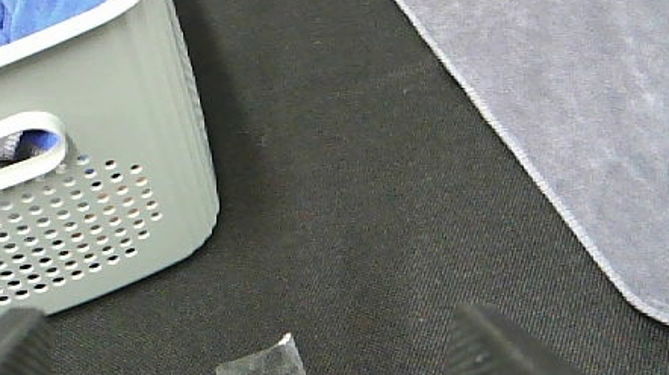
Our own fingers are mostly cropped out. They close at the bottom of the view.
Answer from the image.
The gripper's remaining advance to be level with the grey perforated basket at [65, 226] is 23.8cm.
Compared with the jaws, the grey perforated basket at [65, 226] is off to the left.
